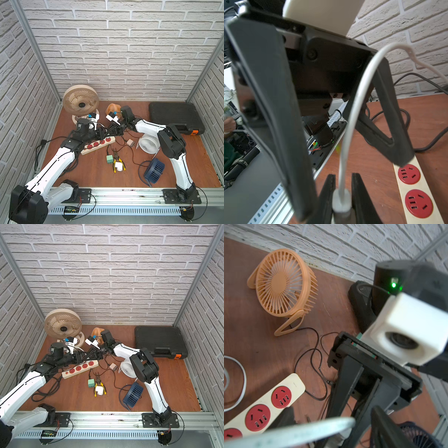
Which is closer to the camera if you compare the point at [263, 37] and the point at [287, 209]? point at [263, 37]
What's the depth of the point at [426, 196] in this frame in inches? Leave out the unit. 7.3
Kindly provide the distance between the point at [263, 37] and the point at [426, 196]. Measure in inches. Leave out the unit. 10.3
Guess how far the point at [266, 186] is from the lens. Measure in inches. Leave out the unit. 18.0
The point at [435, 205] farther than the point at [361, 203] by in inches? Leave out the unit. 4.3
